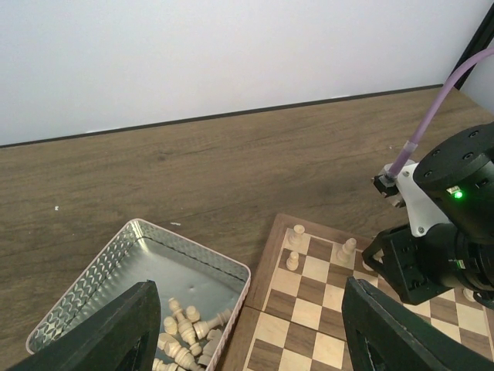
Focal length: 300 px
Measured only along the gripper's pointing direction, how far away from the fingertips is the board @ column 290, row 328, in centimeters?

Roughly 16.3 cm.

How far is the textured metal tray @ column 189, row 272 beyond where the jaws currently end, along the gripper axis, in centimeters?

Roughly 23.6 cm ahead of the tips.

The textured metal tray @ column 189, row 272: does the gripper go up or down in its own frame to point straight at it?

Move down.

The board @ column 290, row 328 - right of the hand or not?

Yes

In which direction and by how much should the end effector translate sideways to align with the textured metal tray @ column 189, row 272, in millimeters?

79 mm to the left, more or less.

